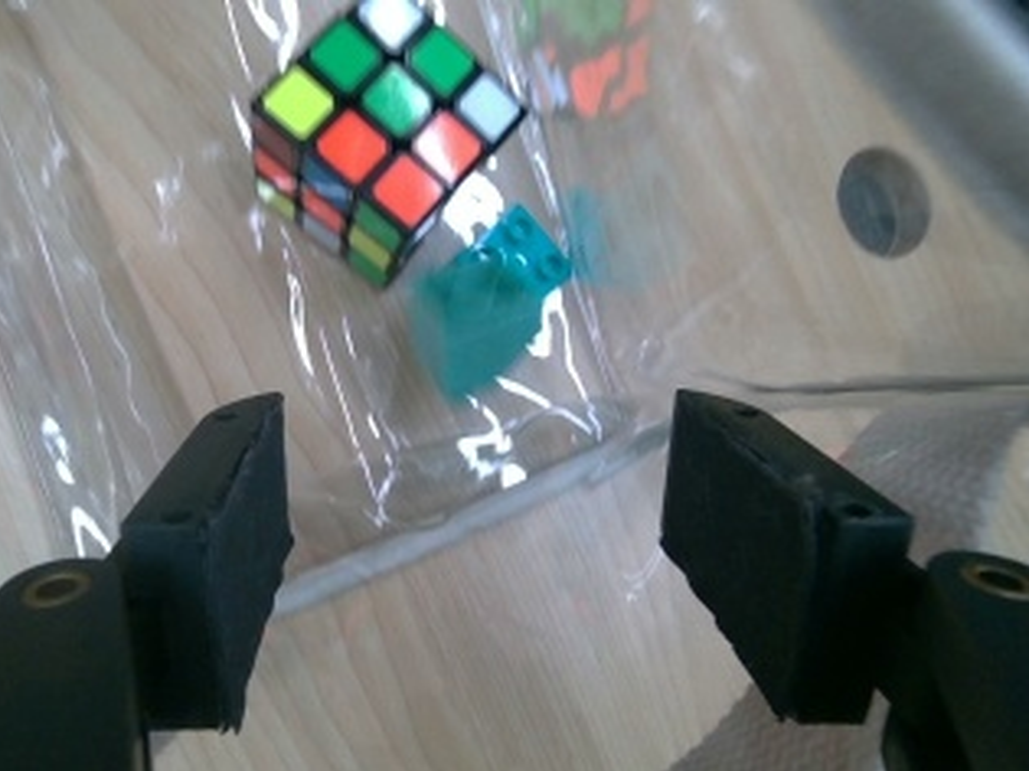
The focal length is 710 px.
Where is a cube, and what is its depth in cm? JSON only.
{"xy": [380, 119], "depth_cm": 19.2}
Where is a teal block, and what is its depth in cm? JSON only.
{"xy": [478, 298], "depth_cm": 23.7}
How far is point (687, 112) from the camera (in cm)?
28.6
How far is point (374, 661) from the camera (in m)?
0.24
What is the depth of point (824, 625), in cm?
6.9
